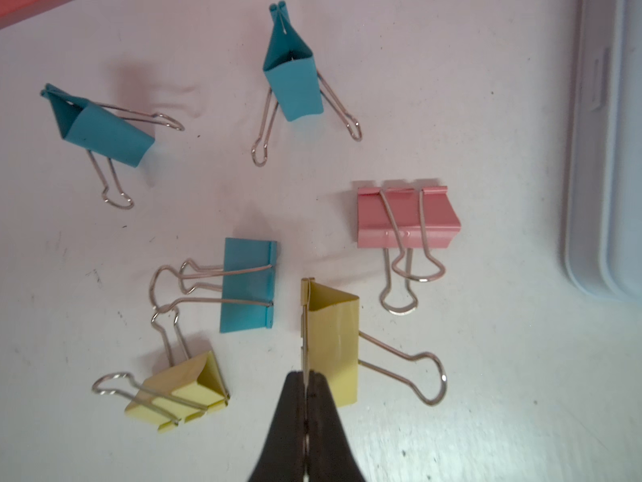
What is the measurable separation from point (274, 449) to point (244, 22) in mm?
227

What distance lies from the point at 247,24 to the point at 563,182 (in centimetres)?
21.7

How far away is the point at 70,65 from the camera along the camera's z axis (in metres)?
0.196

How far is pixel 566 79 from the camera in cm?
16.0

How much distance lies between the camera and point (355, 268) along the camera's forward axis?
168 millimetres

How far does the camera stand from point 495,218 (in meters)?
0.161

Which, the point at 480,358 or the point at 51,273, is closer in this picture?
the point at 480,358

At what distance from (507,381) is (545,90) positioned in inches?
6.10

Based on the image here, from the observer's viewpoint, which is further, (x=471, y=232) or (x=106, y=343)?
(x=106, y=343)

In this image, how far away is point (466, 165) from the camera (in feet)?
0.536

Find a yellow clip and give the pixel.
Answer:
(333, 342)

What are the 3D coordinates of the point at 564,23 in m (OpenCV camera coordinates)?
(0.139, -0.117, 0.161)

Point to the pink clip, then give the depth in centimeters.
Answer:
(405,216), 14.7 centimeters

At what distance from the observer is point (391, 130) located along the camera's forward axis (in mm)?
169

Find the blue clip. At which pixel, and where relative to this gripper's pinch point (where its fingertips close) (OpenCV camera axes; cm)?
(250, 285), offset (-3.6, -2.4, 6.2)

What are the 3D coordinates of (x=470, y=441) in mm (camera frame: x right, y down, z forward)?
(83, 105, 158)

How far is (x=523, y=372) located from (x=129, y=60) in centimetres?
32.2

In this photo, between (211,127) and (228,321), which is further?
(211,127)

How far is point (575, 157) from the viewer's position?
0.498 ft

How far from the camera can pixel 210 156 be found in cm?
18.0
